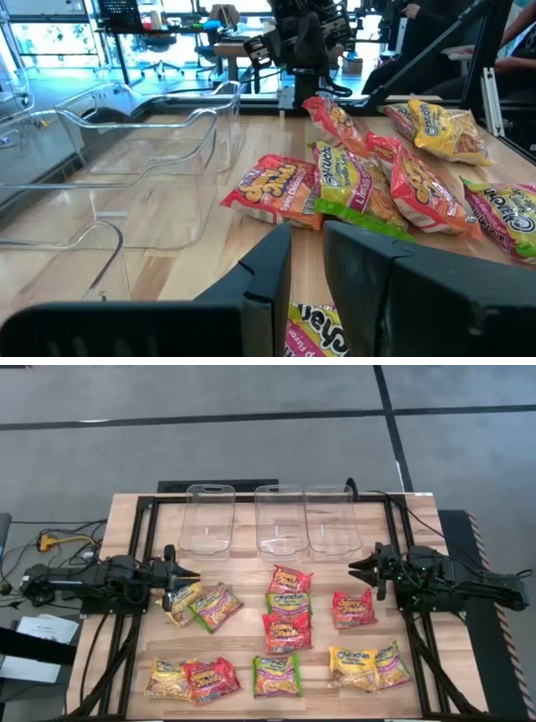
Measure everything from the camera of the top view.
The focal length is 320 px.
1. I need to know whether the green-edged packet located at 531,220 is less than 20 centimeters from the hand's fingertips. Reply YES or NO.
NO
